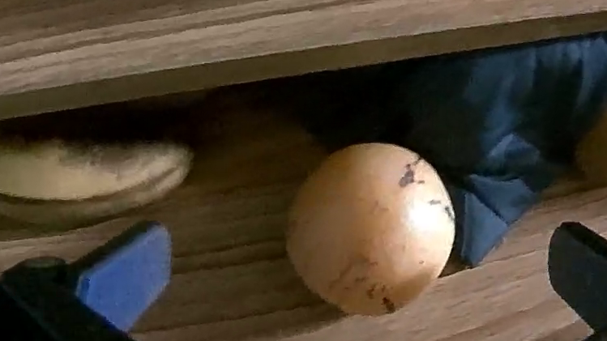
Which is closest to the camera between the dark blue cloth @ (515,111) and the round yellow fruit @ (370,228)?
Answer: round yellow fruit
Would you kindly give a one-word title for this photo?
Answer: Reaching
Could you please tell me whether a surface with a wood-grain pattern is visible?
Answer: Yes, it is.
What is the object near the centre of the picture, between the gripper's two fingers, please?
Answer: It is a round, yellowish-orange object with dark marks on its skin, resembling a fruit.
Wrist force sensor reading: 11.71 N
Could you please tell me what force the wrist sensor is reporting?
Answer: The wrist force sensor is reporting 11.71 N.
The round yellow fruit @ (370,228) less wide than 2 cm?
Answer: No
